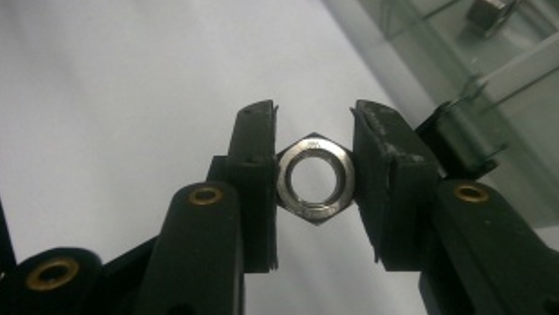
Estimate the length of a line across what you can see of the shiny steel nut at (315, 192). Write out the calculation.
Physical size ≈ 2.1 cm
Edges: (315, 136), (315, 223)
Apparent size = 223 − 136 = 87 px
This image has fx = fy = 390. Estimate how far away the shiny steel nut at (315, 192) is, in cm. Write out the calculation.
Depth = focal length × physical size ÷ apparent size = 390 × 2.1 ÷ 87 = 9.4 cm
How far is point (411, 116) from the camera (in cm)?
16.2
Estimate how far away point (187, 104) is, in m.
0.183
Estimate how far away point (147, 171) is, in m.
0.176
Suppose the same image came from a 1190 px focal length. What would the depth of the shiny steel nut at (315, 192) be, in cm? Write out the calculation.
Depth = focal length × physical size ÷ apparent size = 1190 × 2.1 ÷ 87 = 28.7 cm
